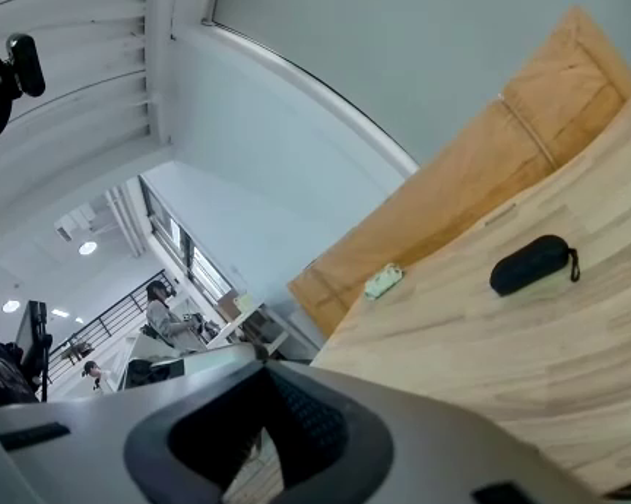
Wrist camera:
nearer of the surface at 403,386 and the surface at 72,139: surface at 403,386
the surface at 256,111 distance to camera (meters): 1.03
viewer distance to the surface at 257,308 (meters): 1.55
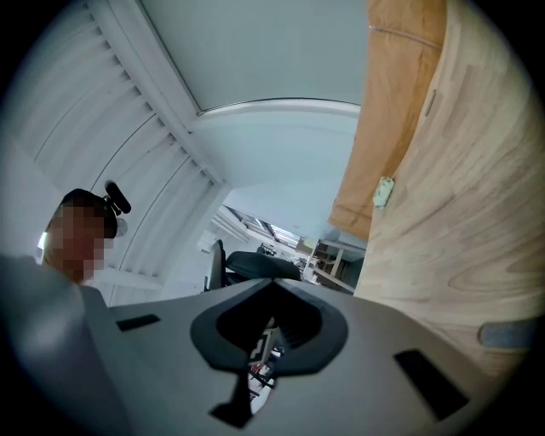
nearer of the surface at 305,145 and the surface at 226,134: surface at 305,145
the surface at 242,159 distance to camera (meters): 1.35
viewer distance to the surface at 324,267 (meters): 2.06
